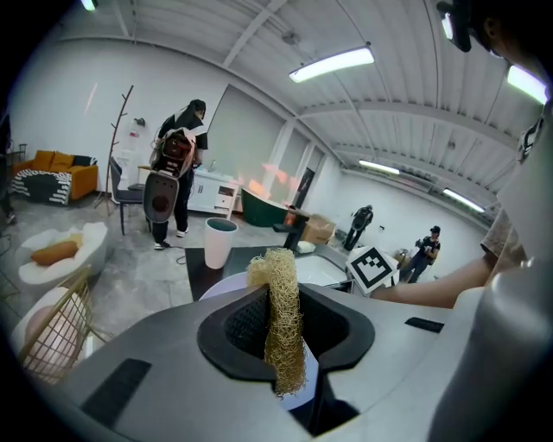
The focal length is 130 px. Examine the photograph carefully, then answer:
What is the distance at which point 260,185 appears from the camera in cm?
321.4

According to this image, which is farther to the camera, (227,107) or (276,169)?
(276,169)

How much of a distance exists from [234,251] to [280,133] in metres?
3.396

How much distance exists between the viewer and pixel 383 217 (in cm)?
381.7

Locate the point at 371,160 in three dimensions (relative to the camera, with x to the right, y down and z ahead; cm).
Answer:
(270.1, -182.5, 326.6)

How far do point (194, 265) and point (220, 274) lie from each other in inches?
2.85

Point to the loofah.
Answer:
(282, 318)

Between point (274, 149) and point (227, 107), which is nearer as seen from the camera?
point (227, 107)

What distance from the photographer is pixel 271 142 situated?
290.9 centimetres

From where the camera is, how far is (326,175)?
14.258 ft

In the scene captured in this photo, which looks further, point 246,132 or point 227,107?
point 246,132

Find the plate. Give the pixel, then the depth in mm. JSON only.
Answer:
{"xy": [226, 285], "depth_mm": 252}

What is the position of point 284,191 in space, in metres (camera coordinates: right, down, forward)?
(0.105, -0.850, 3.693)

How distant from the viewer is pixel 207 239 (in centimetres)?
28.1

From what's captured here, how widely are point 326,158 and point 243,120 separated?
2877 mm

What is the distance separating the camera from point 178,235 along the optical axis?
142.4cm

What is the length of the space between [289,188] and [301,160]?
36.12 inches

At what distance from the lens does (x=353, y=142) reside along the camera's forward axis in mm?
3095

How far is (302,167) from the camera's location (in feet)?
11.887
